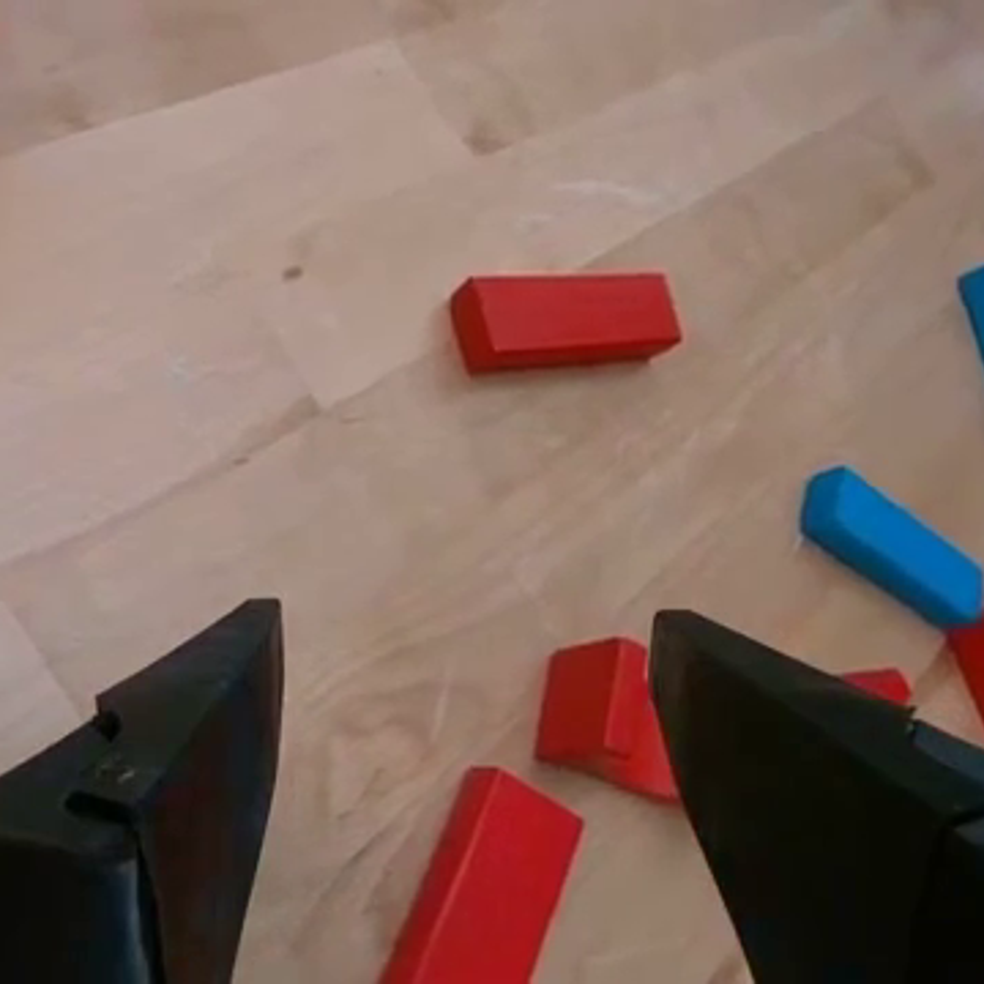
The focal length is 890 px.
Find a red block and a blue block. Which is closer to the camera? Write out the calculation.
Red block: at (474, 930), depth: about 20.4 cm
Blue block: at (862, 528), depth: about 30.3 cm
Comparison: 20.4 < 30.3
Closer to the camera: red block
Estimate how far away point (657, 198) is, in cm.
32.4
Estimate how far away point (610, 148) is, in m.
0.321
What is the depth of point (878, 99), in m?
0.417
